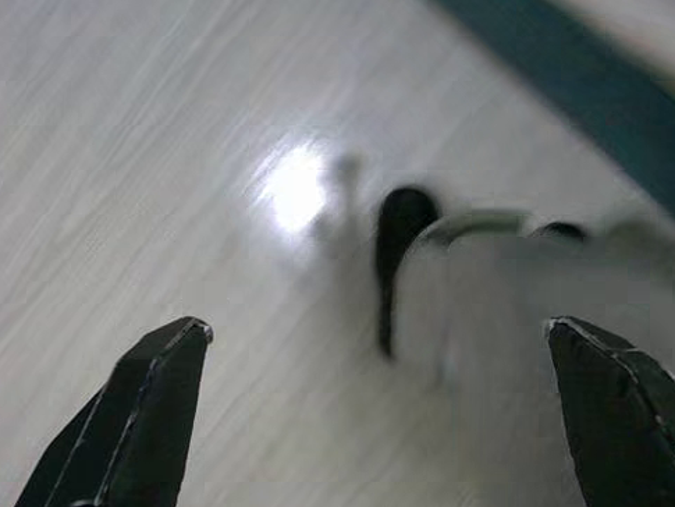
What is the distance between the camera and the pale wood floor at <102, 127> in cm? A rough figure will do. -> From the viewpoint of this photo, the pale wood floor at <102, 127> is 58 cm away.
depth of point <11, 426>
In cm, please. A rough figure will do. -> In camera coordinates, point <11, 426> has a depth of 61 cm.
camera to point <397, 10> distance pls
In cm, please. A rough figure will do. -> In this image, the depth of point <397, 10> is roughly 58 cm.
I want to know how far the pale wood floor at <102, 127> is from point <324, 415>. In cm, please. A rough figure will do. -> The distance of the pale wood floor at <102, 127> from point <324, 415> is about 38 cm.
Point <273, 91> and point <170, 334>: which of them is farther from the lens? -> Depth comparison of point <273, 91> and point <170, 334>: the farther is point <273, 91>.
